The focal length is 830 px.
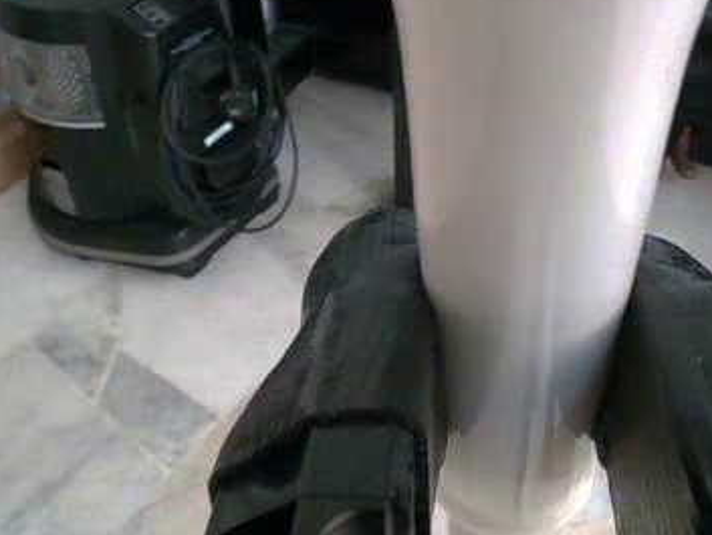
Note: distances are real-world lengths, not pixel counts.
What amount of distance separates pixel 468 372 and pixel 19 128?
1.355m

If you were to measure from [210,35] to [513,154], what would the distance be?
1.023 meters

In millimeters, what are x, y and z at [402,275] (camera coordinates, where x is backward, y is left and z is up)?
(-84, -5, -1)

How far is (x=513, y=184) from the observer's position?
2.59 inches

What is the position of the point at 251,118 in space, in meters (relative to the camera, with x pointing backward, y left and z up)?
(-1.082, 0.134, 0.195)

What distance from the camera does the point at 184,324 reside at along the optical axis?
1121mm

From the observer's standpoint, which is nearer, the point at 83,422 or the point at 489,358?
the point at 489,358

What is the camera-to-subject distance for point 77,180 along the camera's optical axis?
43.60 inches

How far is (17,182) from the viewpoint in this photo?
4.393 feet

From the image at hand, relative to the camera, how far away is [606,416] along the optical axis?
0.089 meters

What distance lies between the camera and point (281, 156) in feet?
4.489

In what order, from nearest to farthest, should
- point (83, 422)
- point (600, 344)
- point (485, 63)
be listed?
point (485, 63), point (600, 344), point (83, 422)

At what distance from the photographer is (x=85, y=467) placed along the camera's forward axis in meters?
0.981

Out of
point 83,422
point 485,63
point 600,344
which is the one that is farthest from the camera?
point 83,422

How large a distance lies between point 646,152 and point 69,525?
0.971 m

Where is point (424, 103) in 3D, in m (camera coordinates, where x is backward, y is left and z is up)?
(-0.067, -0.006, 0.013)

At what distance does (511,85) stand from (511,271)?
19 mm

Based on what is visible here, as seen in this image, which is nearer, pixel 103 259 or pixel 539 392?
pixel 539 392

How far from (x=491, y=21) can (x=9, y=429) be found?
1.067 meters

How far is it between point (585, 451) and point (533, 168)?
0.149 feet

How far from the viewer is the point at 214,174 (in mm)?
1102

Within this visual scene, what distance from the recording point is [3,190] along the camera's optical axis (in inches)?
52.04

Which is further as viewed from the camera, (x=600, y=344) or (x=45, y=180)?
(x=45, y=180)
